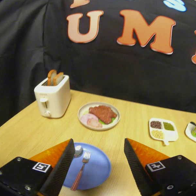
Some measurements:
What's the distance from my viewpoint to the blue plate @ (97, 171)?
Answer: 0.249 metres
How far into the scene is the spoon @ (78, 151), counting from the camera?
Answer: 0.302 metres
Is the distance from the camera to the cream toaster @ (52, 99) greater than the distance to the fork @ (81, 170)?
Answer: Yes
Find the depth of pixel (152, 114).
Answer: 0.542 metres
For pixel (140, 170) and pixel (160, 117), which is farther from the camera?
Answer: Pixel (160, 117)
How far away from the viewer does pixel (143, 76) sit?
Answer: 0.623 metres
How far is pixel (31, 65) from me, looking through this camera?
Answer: 0.708 metres
